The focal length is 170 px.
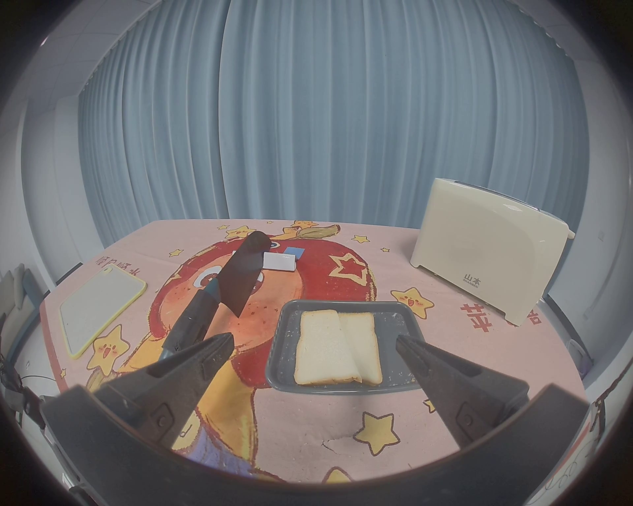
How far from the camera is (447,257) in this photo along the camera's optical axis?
0.760 ft

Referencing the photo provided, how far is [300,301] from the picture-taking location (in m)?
0.206

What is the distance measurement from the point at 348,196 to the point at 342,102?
505 millimetres

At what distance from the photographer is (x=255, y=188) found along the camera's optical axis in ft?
3.158

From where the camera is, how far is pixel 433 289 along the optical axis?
0.237 metres

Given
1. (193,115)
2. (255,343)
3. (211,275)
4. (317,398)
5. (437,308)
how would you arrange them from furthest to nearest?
(193,115) → (211,275) → (437,308) → (255,343) → (317,398)

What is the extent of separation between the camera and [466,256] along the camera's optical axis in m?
0.205

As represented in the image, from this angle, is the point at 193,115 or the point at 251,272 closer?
the point at 251,272

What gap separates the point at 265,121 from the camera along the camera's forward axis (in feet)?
2.561

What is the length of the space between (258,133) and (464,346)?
112.7cm

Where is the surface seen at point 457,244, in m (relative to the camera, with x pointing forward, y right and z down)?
(0.213, 0.213, -0.014)

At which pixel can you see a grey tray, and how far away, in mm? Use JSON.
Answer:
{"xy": [396, 322], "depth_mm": 185}

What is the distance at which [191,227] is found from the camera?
0.477m

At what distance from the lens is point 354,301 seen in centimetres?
20.5

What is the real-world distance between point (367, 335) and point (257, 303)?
0.144 m

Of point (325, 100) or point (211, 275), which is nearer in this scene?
point (211, 275)

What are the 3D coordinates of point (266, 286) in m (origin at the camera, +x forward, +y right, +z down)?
(0.250, -0.075, 0.050)

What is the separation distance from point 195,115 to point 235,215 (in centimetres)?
72.1
